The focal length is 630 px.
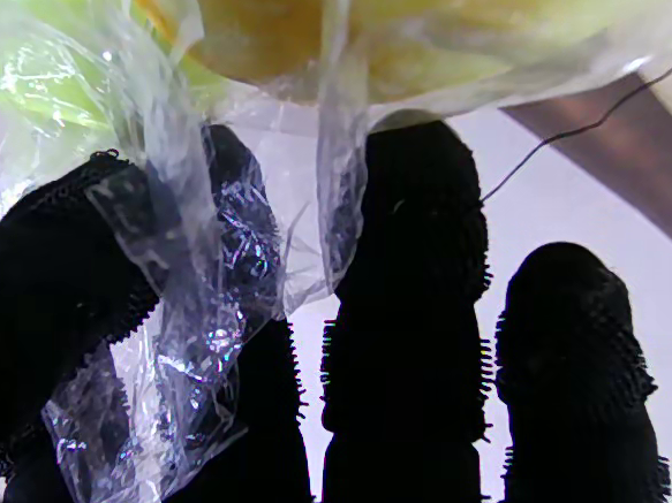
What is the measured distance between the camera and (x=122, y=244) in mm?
85

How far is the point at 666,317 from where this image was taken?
1.376 ft

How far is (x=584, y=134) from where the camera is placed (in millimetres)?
430

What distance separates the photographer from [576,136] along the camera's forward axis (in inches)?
17.02

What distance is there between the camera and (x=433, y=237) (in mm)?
94

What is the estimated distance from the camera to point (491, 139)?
45.3cm
